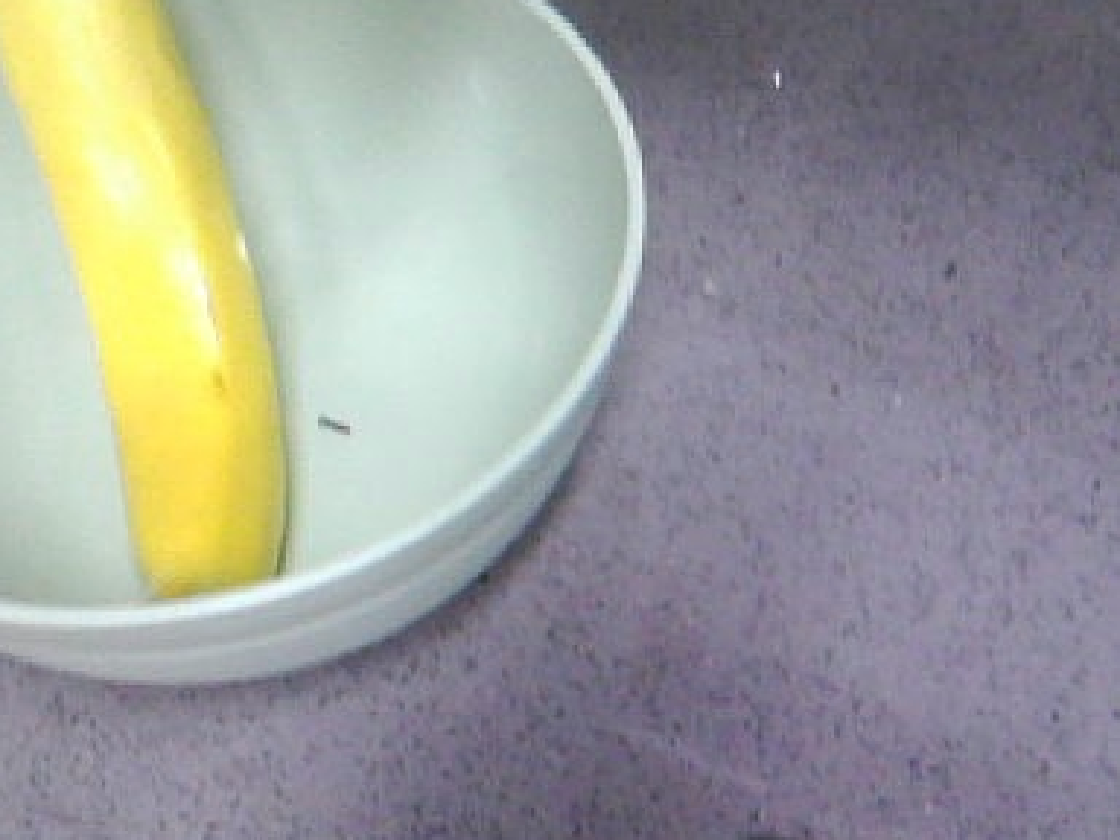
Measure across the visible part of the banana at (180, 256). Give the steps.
True size ≈ 3.7 cm
Edges: (80, 285), (240, 239)
Apparent size = √((240 - 80)² + (285 - 239)²) = 166 px
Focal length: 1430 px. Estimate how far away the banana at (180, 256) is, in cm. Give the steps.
Depth = focal length × true size / apparent size = 1430 × 3.7 / 166 = 31.9 cm
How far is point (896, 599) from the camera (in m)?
0.359
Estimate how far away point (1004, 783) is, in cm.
33.5
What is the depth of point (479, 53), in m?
0.338
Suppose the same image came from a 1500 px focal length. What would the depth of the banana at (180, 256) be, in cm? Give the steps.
Depth = focal length × true size / apparent size = 1500 × 3.7 / 166 = 33.4 cm
